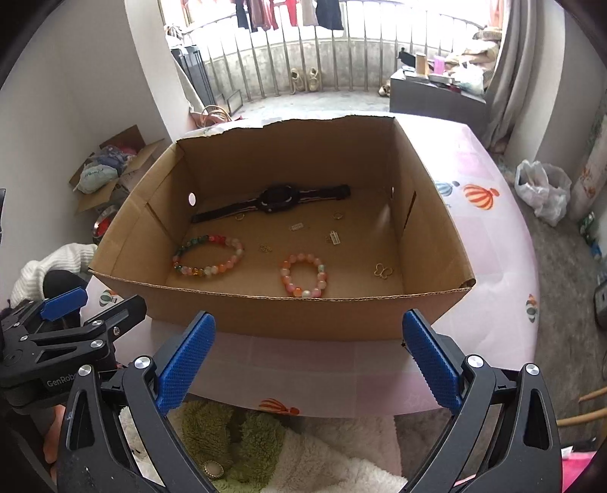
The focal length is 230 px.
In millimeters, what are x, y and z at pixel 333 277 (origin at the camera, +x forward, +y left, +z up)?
(298, -30, -33)

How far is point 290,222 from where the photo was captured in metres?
0.353

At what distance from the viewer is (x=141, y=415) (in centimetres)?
4.2

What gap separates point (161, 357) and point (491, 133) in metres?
1.589

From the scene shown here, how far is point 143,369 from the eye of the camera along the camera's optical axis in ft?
0.199

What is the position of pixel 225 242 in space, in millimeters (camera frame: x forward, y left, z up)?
(340, 127, 13)

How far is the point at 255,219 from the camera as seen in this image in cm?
36.3

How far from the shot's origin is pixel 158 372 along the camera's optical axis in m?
0.065

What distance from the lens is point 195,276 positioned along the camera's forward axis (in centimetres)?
31.5

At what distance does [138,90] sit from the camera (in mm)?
773

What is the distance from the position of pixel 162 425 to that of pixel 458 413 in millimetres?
86

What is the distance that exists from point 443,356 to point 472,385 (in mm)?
20

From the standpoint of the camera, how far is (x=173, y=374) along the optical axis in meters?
0.068

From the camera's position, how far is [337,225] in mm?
342

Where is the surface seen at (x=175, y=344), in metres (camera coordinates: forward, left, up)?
(0.081, 0.056, -0.039)
